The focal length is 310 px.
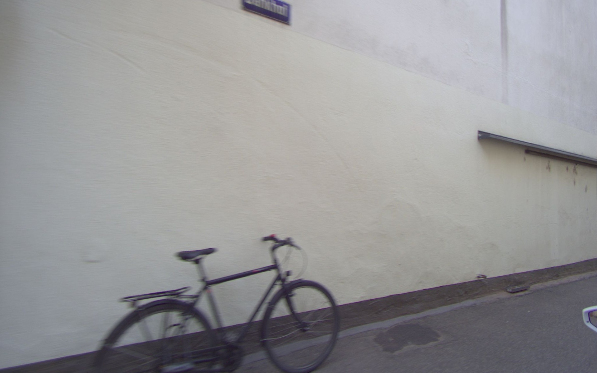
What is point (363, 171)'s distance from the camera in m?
3.37

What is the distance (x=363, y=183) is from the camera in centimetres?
338

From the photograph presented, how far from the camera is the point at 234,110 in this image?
8.58 ft

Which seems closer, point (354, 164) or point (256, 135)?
point (256, 135)

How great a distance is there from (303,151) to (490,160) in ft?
10.9

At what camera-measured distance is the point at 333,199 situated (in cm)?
318

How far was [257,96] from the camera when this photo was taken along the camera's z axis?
107 inches

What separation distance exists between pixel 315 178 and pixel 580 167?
21.7 ft

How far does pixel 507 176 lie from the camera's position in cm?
493

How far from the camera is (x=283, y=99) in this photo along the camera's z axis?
286 cm

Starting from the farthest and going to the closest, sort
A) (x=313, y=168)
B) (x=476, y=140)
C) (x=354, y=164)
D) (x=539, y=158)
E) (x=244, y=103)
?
(x=539, y=158) → (x=476, y=140) → (x=354, y=164) → (x=313, y=168) → (x=244, y=103)

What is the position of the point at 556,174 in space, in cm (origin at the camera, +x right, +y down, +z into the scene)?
(484, -26, 580)

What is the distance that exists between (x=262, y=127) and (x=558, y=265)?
21.6 ft

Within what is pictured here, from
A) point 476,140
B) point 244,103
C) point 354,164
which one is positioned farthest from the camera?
point 476,140

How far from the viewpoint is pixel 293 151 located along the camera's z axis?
2938 millimetres

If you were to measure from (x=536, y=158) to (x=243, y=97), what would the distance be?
5425mm

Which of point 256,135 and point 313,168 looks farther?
point 313,168

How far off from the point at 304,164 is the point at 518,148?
4192 millimetres

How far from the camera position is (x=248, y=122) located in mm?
2687

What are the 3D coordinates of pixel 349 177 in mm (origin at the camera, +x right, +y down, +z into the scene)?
(522, -120, 3275)

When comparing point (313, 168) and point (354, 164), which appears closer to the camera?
point (313, 168)

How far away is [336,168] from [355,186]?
1.03 feet

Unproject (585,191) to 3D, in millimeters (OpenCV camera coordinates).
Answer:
(6145, 51, 6596)
